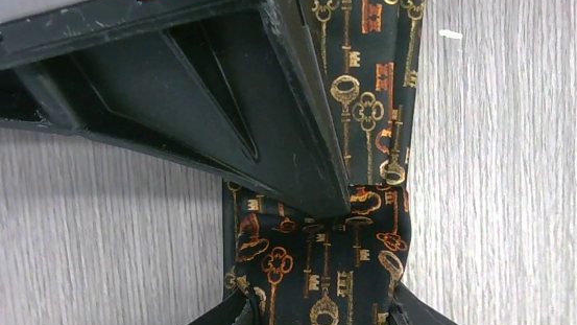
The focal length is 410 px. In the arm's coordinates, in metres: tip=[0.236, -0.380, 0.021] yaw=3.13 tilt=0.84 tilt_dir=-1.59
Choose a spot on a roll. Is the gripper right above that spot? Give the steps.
Roll: pixel (325, 285)
Where the gripper would land: (325, 275)
Gap right in the picture ≈ -0.001 m
Gap up in the picture ≈ 0.003 m
Picture right, in the arm's axes = (cos(yaw), sin(yaw)) = (cos(3.13), sin(3.13)) = (-1.000, 0.012)
Picture up, in the arm's axes = (-sin(yaw), cos(yaw)) = (-0.012, -1.000)
Move = gap right × picture right + gap up × picture up = -0.001 × (-1.000, 0.012) + 0.003 × (-0.012, -1.000) = (0.001, -0.003) m
New position = tip + move = (0.236, -0.380) + (0.001, -0.003) = (0.237, -0.383) m
Length of the move = √(0.001² + (-0.003)²) = 0.003 m
Lined up (within 0.02 m)? 0.003 < 0.02, so yes
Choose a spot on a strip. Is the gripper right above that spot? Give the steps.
Strip: pixel (376, 108)
Where the gripper would land: (325, 275)
Gap right in the picture ≈ 0.017 m
Gap up in the picture ≈ 0.060 m
Picture right, in the arm's axes = (cos(yaw), sin(yaw)) = (cos(3.13), sin(3.13)) = (-1.000, 0.012)
Picture up, in the arm's axes = (-sin(yaw), cos(yaw)) = (-0.012, -1.000)
Move = gap right × picture right + gap up × picture up = 0.017 × (-1.000, 0.012) + 0.060 × (-0.012, -1.000) = (-0.018, -0.060) m
New position = tip + move = (0.236, -0.380) + (-0.018, -0.060) = (0.218, -0.440) m
Length of the move = √((-0.018)² + (-0.060)²) = 0.063 m
Lined up (within 0.02 m)? 0.063 ≥ 0.02, so no
